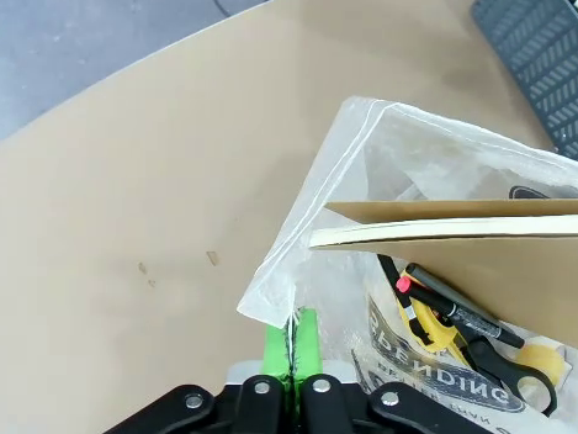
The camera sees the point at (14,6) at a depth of 1.35 m.
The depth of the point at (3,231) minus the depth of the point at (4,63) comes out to -0.97 m.
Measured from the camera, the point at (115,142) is 0.37 m away.
